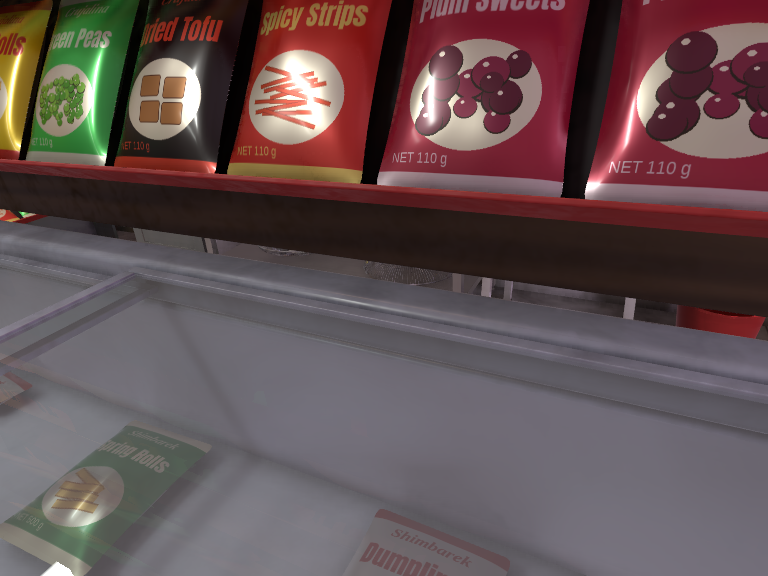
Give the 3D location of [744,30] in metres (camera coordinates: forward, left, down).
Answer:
(0.324, -0.234, -0.167)

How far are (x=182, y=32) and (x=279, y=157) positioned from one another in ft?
0.653

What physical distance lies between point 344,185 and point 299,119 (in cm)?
8.6

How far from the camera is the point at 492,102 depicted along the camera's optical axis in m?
0.391

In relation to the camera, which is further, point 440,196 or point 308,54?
point 308,54

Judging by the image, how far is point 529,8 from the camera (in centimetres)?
38.9

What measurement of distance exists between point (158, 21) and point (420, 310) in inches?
17.28

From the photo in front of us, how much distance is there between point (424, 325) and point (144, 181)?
0.370m

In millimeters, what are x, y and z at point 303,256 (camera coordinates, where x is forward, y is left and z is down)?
(2413, 389, -152)

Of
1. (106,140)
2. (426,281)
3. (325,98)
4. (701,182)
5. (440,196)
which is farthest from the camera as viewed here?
(426,281)

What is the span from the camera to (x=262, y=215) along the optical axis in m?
0.735

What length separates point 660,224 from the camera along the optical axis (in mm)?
364

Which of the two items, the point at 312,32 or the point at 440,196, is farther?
the point at 312,32

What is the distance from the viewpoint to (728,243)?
0.486 meters

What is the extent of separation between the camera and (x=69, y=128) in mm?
609

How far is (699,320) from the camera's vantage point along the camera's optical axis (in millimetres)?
1706

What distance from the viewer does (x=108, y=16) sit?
1.993 ft

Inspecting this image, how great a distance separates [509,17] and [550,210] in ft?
0.512

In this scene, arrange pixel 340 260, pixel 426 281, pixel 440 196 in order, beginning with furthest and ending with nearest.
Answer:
pixel 340 260 → pixel 426 281 → pixel 440 196

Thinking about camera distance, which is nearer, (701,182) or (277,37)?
(701,182)

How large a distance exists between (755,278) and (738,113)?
23.7 cm

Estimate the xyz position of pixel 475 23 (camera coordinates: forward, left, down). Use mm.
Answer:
(401, -73, -212)

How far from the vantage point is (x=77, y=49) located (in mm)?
611
